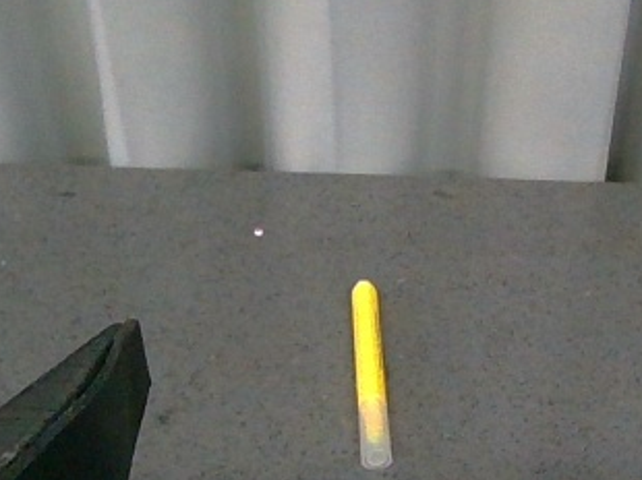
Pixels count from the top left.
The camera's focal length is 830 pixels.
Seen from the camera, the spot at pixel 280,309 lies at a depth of 20.4 inches.
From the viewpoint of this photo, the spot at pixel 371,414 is 17.2 inches away.
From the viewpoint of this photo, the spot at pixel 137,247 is 22.7 inches away.
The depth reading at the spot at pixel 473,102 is 25.0 inches.
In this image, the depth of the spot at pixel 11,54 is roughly 25.0 inches.
